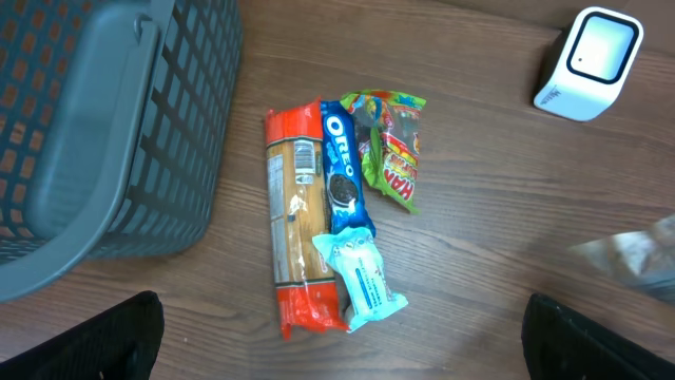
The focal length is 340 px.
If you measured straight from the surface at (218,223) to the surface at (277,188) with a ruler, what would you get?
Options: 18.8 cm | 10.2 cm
10.2 cm
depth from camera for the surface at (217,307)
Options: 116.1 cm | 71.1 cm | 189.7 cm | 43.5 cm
43.5 cm
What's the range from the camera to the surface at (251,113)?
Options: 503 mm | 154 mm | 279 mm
503 mm
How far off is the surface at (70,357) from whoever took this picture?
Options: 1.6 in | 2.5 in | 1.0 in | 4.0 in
2.5 in
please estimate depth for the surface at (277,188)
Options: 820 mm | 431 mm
431 mm
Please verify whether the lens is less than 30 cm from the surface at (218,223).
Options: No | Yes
No
